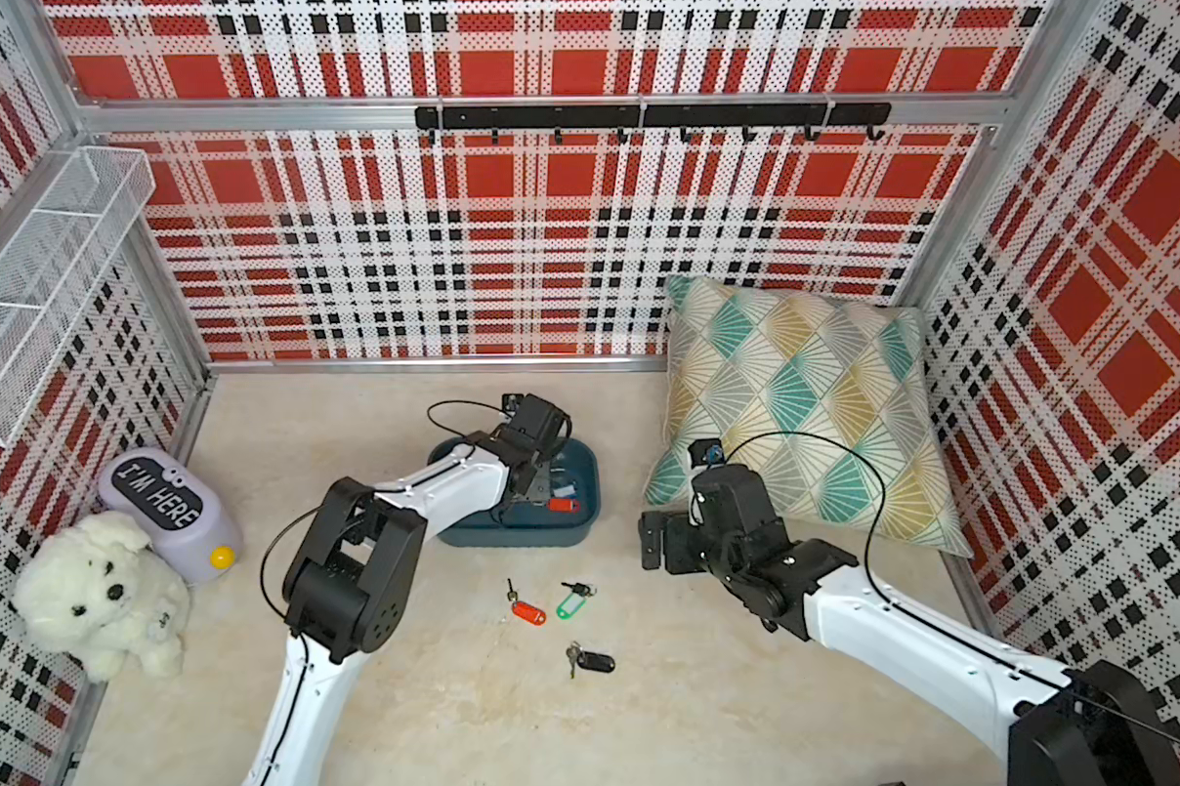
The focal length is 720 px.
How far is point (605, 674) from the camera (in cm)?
90.0
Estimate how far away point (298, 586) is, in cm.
61.1
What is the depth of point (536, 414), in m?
0.853
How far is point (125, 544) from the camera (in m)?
0.819
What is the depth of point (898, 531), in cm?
94.4
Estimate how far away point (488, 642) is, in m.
0.922
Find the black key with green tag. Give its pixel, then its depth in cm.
(571, 603), 95.7 cm
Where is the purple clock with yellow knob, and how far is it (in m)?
(179, 516), 0.922 m
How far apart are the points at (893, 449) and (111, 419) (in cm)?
108.8
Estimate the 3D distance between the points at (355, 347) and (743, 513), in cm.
82.0
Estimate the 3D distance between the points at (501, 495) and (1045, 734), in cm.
49.6
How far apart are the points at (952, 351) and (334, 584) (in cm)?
97.6
